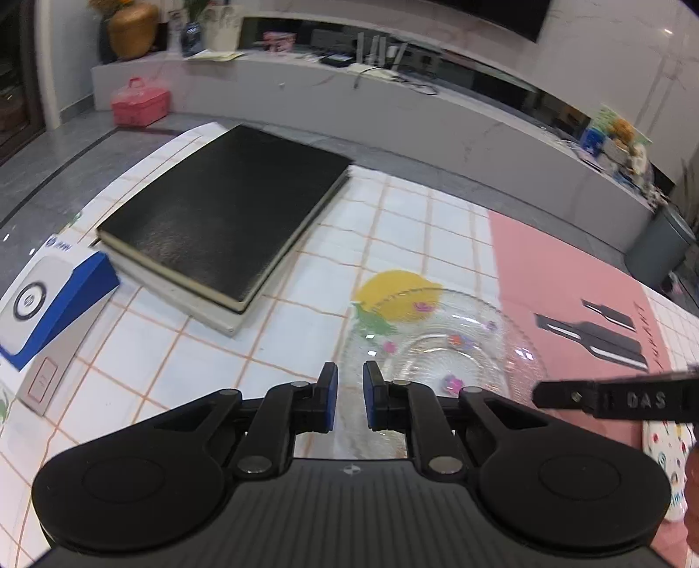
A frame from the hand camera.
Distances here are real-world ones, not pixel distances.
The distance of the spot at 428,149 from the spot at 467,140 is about 0.169 meters.
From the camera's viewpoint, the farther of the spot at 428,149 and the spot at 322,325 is the spot at 428,149.
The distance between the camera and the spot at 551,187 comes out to 1.172 meters.
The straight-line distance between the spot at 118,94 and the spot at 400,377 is 1.792 meters.
